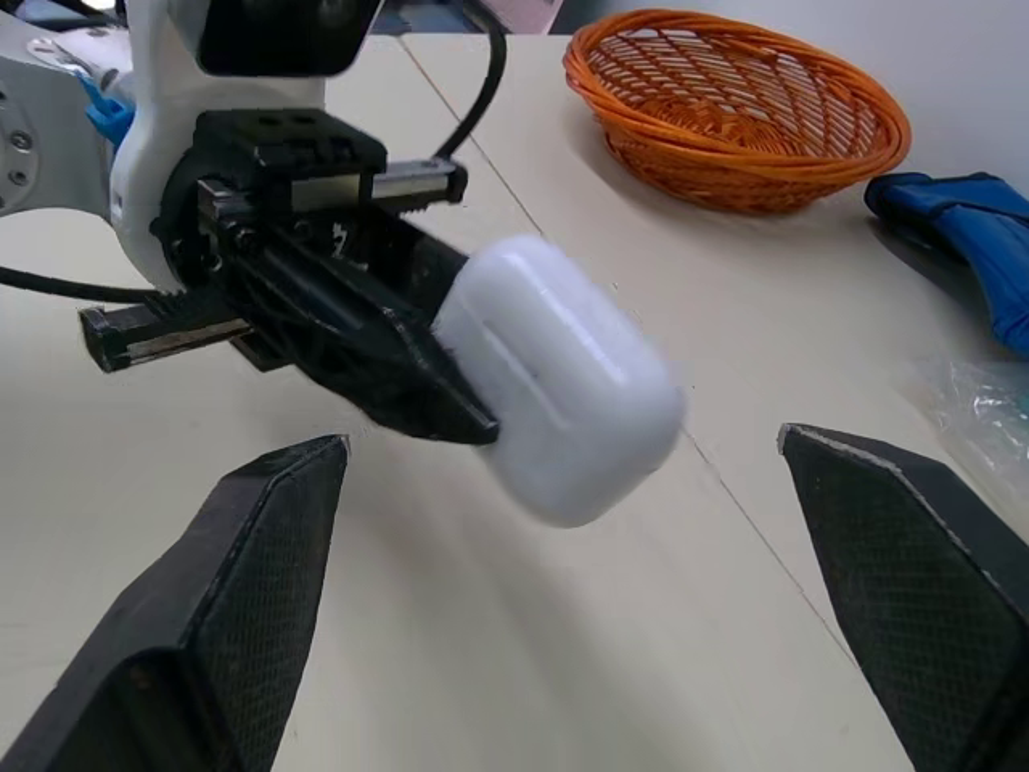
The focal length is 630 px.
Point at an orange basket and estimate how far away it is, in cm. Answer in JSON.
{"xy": [742, 103], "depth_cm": 60.3}
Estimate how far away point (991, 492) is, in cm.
35.4
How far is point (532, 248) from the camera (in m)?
0.125
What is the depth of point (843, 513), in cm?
8.5
